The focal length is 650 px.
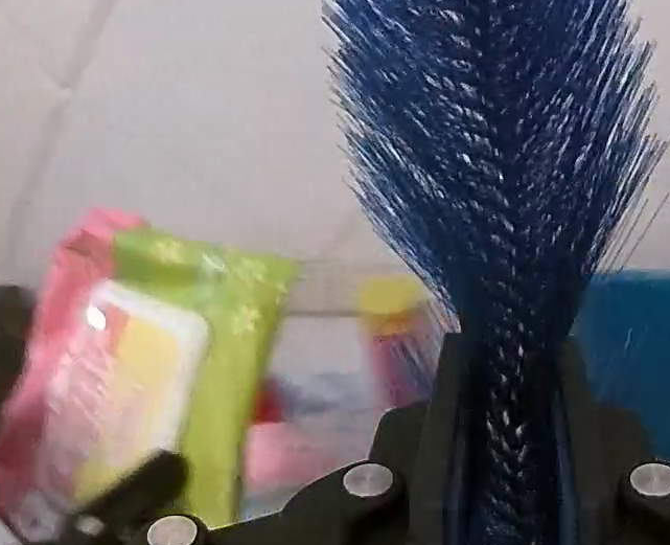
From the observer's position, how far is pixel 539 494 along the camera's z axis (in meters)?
0.097

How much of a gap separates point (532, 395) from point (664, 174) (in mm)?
681

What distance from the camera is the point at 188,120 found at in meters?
0.786

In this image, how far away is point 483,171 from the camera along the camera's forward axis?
0.335ft

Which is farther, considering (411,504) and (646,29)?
(646,29)

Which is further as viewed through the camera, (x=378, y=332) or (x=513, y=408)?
(x=378, y=332)

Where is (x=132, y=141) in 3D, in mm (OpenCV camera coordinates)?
(-278, -162, 825)

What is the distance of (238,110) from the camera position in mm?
761

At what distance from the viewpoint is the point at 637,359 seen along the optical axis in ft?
1.824

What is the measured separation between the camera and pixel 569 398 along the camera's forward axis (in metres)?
0.090

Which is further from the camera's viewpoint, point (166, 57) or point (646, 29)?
point (166, 57)

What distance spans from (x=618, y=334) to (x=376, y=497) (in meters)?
0.535

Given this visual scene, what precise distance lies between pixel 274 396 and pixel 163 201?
298 millimetres

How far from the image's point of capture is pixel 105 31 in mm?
744

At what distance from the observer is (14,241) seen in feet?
3.262

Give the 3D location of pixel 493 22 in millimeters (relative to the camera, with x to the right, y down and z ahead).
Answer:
(24, -40, 95)

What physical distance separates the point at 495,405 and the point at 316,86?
66.1 cm

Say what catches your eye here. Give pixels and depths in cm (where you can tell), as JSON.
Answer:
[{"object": "blue bristle brush", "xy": [482, 15], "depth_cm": 9.5}, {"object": "wipes pack", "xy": [136, 371]}]
